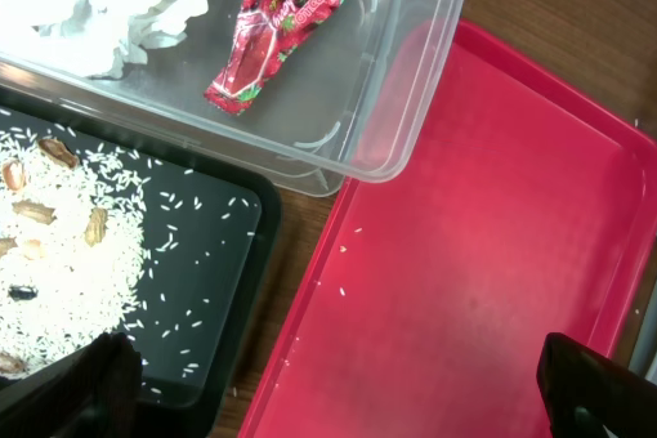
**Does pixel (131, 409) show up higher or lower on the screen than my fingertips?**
In the image, pixel (131, 409) appears lower than the fingertips.

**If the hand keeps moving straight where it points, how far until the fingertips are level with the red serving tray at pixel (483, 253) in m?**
Estimated 0.232 m.

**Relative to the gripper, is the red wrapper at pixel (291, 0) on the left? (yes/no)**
yes

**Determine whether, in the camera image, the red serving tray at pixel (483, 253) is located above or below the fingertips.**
In the camera image, the red serving tray at pixel (483, 253) is above the fingertips.

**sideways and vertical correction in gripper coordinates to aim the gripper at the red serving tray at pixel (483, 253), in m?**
Aligning the claw with the red serving tray at pixel (483, 253) in gripper coordinates takes 0.123 m to the right and 0.119 m down.

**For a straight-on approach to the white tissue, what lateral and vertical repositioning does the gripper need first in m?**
Translate 0.162 m to the left and 0.063 m up.

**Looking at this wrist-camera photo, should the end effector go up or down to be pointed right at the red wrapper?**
Move up in the image.

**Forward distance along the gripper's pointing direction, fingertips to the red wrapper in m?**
Approx. 0.254 m.

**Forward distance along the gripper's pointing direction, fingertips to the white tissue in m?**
I'd say 0.205 m.

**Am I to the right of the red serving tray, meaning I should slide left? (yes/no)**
no

